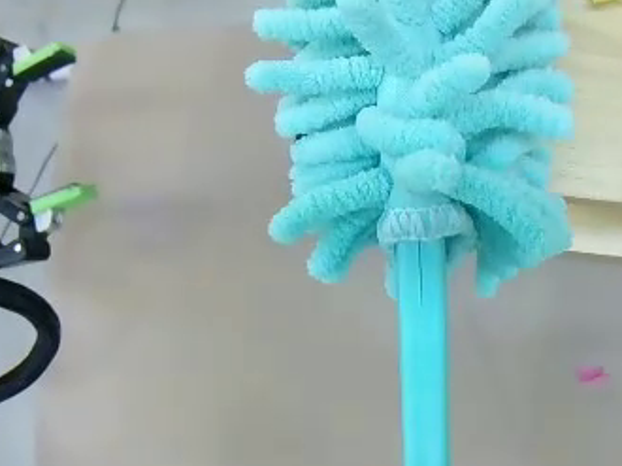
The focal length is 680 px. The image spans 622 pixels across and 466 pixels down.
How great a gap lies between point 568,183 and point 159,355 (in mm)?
489

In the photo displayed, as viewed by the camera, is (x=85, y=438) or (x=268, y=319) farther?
(x=85, y=438)

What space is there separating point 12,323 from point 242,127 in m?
1.41

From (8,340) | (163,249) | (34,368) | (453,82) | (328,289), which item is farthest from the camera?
(8,340)

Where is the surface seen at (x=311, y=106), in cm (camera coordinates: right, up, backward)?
(0.0, 2.3, -12.2)

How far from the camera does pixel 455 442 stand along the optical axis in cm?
53.2

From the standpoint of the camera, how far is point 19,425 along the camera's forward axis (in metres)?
1.70

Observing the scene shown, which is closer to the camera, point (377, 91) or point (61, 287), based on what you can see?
point (377, 91)

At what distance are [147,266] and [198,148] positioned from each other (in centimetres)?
12.0

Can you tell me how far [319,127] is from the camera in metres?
0.12

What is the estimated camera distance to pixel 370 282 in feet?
1.86

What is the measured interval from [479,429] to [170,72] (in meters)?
0.44

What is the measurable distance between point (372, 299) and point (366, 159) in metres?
0.45

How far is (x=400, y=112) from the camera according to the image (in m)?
0.11

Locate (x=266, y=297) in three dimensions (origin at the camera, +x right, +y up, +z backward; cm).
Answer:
(-3.9, -5.6, -59.3)

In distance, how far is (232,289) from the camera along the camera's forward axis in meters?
0.60

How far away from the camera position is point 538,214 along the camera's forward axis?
114 millimetres

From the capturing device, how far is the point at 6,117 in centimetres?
42.2

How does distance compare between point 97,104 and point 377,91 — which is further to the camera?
point 97,104

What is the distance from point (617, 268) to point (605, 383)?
0.310 ft

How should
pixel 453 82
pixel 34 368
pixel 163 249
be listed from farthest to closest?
pixel 163 249, pixel 34 368, pixel 453 82

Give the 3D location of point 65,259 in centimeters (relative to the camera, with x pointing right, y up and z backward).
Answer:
(-25.0, -2.1, -66.0)

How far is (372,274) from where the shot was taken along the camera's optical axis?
56.7 cm
